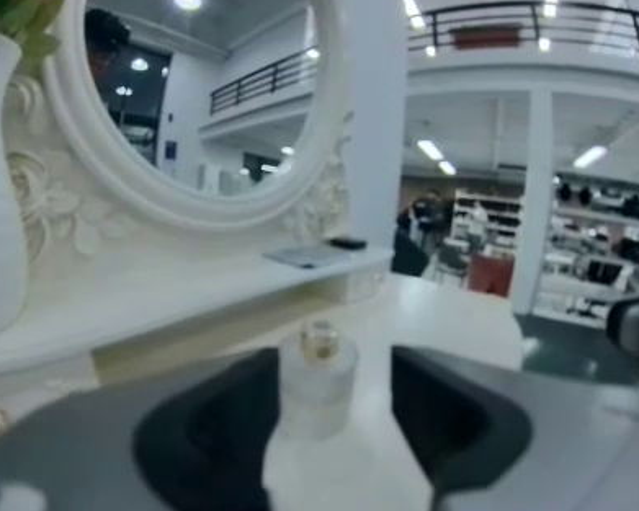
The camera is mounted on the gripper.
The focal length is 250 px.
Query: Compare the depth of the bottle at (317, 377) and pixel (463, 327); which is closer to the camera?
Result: The bottle at (317, 377).
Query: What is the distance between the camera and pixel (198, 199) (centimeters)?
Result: 29.6 cm.
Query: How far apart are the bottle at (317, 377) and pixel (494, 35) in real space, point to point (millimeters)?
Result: 3673 mm.
